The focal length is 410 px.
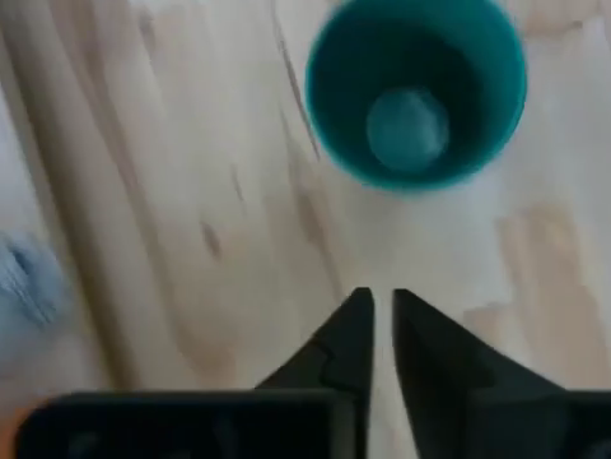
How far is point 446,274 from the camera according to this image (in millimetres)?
242

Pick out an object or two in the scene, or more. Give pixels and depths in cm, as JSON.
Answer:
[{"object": "dark teal cup", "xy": [418, 88], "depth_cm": 23.6}]

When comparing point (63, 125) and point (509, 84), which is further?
point (63, 125)

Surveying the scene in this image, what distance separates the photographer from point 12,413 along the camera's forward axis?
0.261 meters

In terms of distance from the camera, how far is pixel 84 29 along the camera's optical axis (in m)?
0.283

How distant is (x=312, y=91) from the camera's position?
152mm

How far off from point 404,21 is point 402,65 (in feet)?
0.145

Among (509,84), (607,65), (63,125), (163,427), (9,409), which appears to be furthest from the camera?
(63,125)

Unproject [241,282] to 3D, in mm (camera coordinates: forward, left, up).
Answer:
(273, 41, -34)

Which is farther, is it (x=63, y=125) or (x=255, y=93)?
(x=63, y=125)

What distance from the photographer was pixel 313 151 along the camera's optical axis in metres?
0.256

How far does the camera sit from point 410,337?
8.1 cm

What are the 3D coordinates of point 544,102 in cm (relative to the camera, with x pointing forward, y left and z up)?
(22.2, -13.6, 7.2)

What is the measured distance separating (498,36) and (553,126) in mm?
109

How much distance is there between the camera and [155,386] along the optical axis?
293 mm

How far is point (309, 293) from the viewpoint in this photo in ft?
0.862

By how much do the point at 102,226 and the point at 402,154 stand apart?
0.205 metres

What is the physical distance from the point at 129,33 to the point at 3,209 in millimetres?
132
